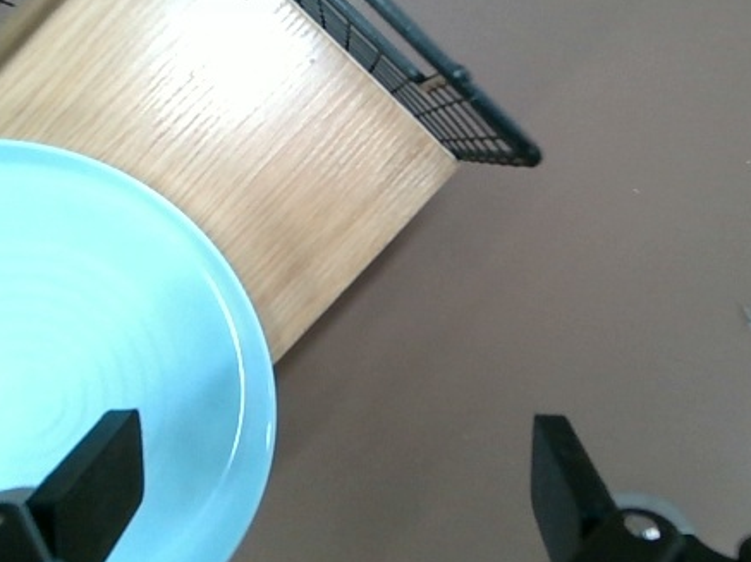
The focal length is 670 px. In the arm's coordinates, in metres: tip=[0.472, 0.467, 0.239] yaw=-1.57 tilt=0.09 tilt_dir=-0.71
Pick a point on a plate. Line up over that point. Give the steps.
Plate: at (23, 291)
Going straight down, the gripper lands at: (343, 267)
Error right in the picture ≈ -0.113 m
Error up in the picture ≈ 0.021 m (measured in the arm's xy plane; from this camera angle, the point appears below the landing spot)
Picture right, in the arm's axes = (cos(yaw), sin(yaw)) = (cos(-1.57), sin(-1.57)) = (0.001, -1.000)
Picture up, in the arm's axes = (-sin(yaw), cos(yaw)) = (1.000, 0.001)
Move = error right * picture right + error up * picture up = -0.113 * (0.001, -1.000) + 0.021 * (1.000, 0.001) = (0.021, 0.113) m
Target = tip + move = (0.472, 0.467) + (0.021, 0.113) = (0.493, 0.580) m
Length of the move = sqrt(0.021^2 + 0.113^2) = 0.115 m
Lined up before moving (within 0.02 m)? 0.115 >= 0.02, so no
